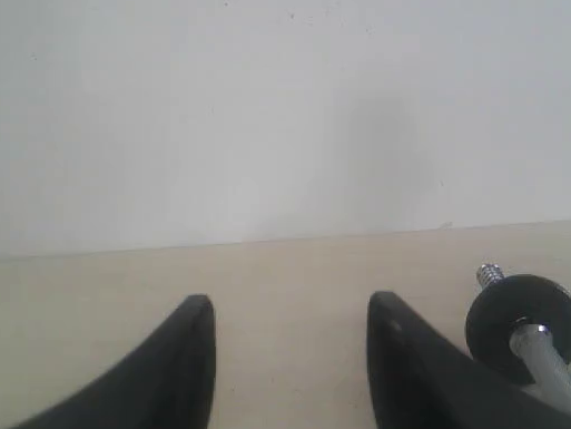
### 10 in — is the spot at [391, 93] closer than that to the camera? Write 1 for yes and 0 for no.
0

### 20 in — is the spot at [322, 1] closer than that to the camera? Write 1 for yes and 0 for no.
0

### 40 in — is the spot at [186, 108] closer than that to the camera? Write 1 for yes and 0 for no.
1

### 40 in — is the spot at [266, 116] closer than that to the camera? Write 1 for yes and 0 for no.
1

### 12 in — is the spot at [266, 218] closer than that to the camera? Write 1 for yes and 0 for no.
0

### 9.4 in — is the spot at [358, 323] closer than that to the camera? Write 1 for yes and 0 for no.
0

